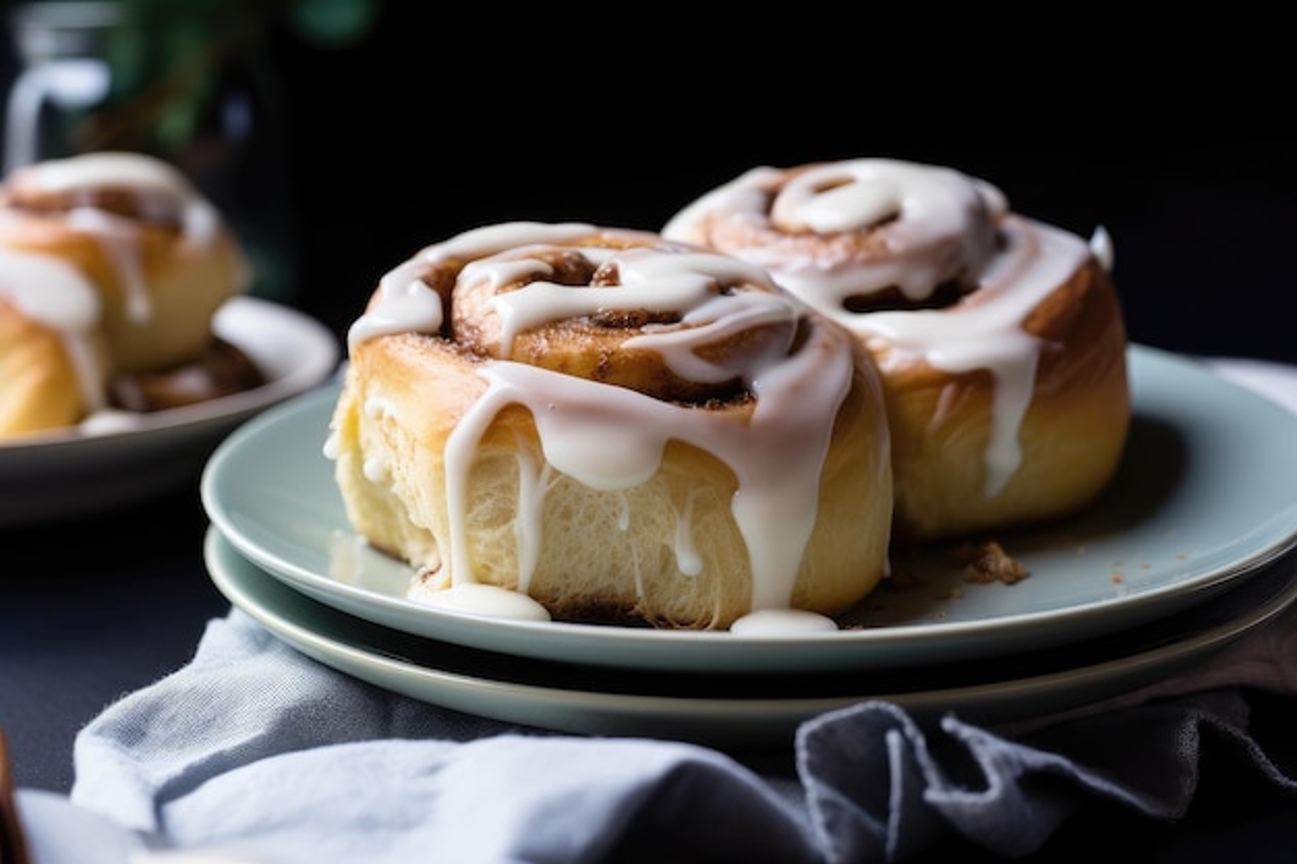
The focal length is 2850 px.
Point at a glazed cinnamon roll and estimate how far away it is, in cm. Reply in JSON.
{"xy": [612, 434], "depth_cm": 45.8}
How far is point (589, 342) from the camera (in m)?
0.471
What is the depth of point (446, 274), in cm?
50.2
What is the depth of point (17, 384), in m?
0.593
